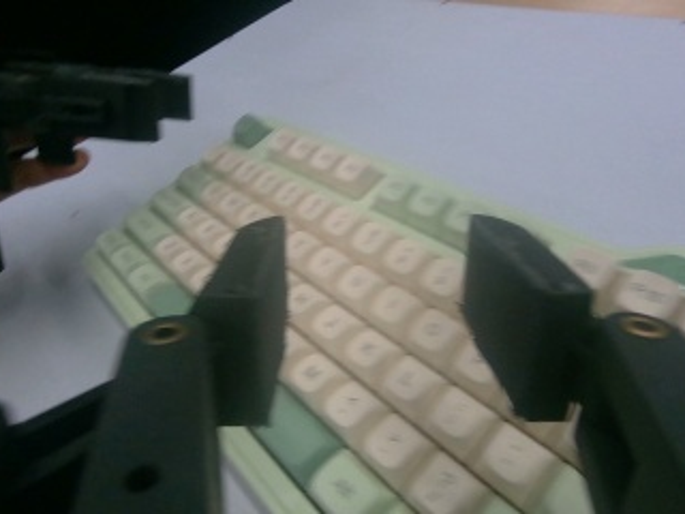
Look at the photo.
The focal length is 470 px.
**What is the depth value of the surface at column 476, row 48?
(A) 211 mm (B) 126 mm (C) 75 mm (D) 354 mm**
(D)

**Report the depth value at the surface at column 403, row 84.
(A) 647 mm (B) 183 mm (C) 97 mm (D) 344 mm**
(D)

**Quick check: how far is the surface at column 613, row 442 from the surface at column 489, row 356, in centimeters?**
2.9 cm.

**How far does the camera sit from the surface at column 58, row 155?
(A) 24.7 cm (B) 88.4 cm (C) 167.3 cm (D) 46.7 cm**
(A)

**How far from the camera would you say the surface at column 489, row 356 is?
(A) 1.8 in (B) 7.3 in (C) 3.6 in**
(C)

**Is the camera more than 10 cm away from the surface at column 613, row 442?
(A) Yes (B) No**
(B)

